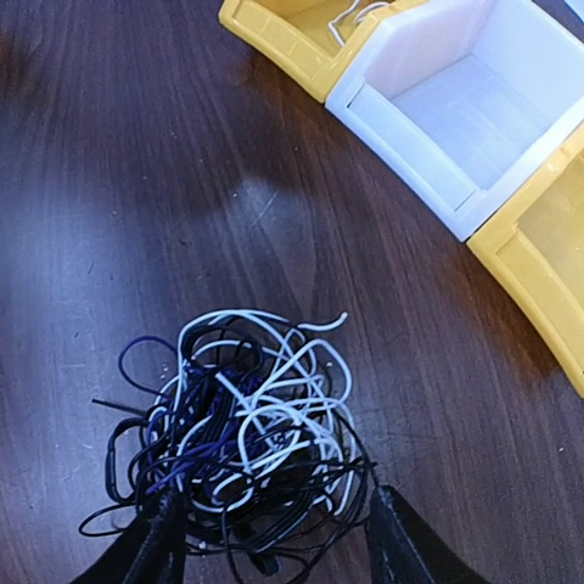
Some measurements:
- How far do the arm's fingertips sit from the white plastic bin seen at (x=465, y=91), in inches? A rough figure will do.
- Roughly 13 in.
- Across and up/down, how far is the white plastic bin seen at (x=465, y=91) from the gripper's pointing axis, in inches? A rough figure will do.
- In gripper coordinates, pointing the fingers straight at the white plastic bin seen at (x=465, y=91) calls for a shift of 6 in to the right and 5 in up.
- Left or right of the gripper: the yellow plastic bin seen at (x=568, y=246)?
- It's right for the yellow plastic bin seen at (x=568, y=246).
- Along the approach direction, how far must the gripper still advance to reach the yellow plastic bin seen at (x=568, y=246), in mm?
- I'd say 168 mm.
